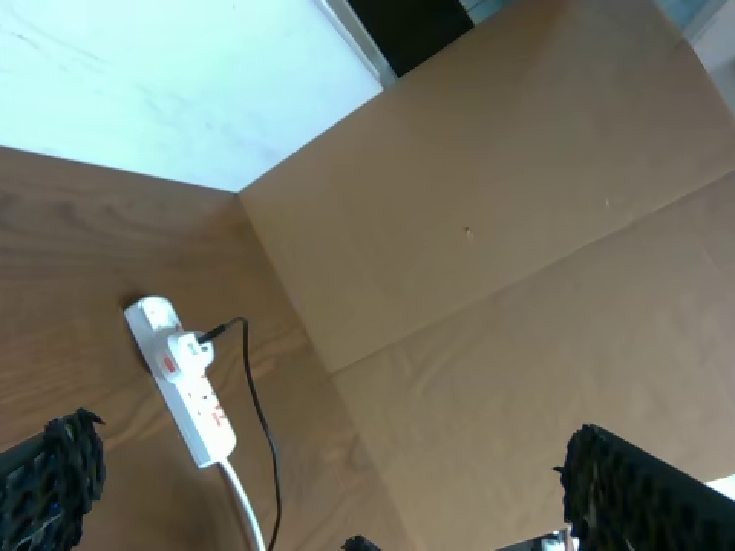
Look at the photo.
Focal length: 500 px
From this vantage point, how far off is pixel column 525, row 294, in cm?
Roughly 84.8 cm.

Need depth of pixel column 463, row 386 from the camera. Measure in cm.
Looks like 88.8 cm.

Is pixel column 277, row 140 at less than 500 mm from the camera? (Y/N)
N

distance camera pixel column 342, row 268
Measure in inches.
Somewhere near 36.6 in.

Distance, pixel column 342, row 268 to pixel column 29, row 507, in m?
My estimate is 0.857 m.

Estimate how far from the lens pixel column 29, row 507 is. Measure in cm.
Close to 7.6 cm.

